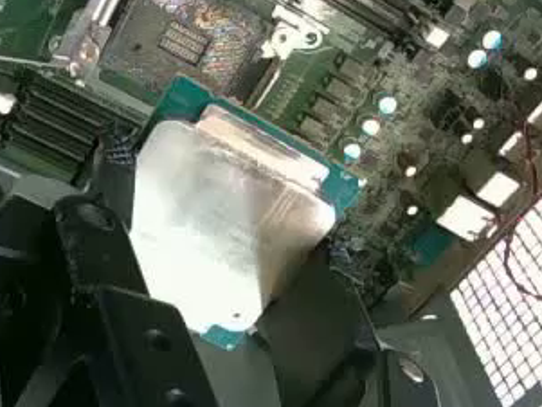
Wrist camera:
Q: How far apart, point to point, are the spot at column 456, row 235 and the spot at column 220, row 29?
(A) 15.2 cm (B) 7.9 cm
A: A
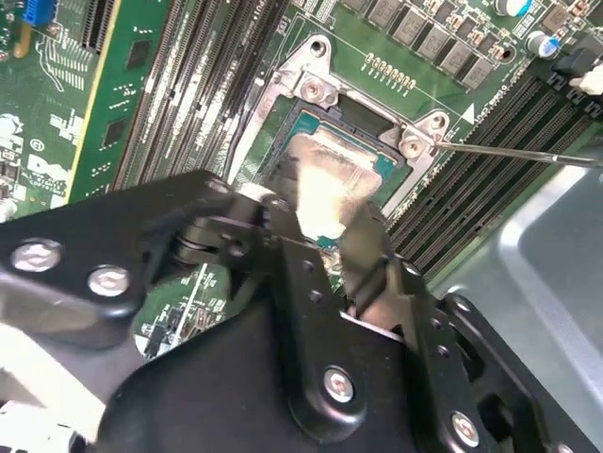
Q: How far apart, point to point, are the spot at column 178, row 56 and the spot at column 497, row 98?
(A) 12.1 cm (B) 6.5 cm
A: A
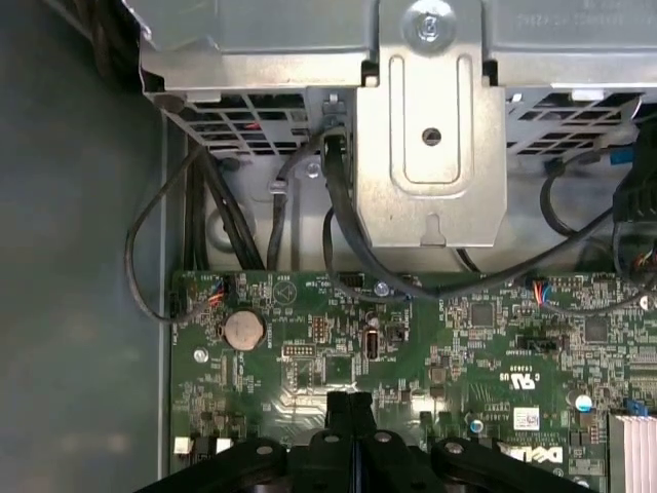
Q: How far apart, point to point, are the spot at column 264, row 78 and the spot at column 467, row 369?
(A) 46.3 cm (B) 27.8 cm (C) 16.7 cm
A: C
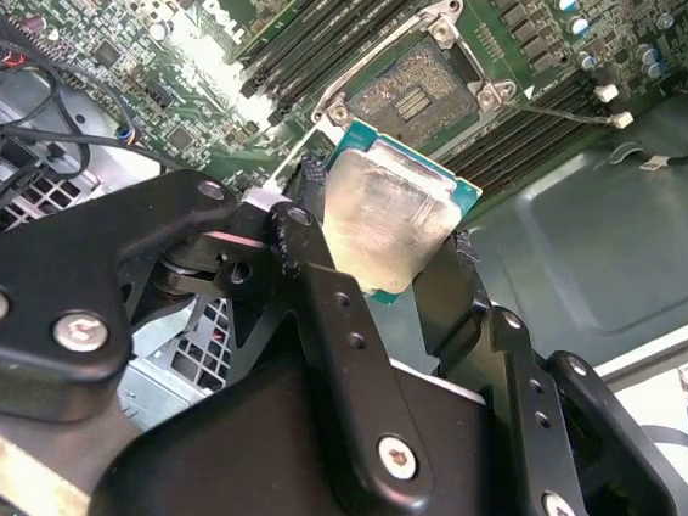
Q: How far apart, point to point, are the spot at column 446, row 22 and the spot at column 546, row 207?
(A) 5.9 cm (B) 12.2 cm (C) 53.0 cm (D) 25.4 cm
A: B
